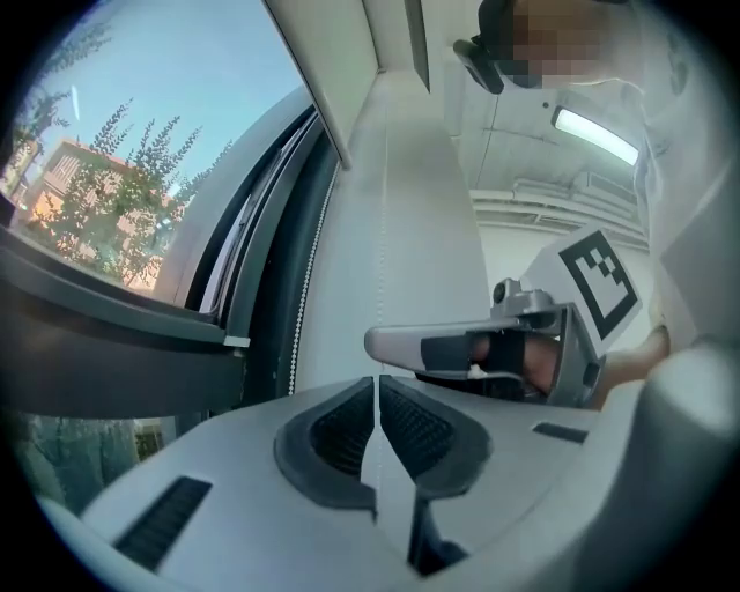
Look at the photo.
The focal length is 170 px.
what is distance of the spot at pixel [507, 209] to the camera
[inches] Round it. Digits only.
56
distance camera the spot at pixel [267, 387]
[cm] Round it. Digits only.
17
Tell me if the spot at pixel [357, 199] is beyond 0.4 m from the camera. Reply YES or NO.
NO.
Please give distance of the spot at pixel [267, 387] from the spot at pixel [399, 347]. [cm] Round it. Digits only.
16
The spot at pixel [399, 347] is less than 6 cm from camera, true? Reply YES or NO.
NO.
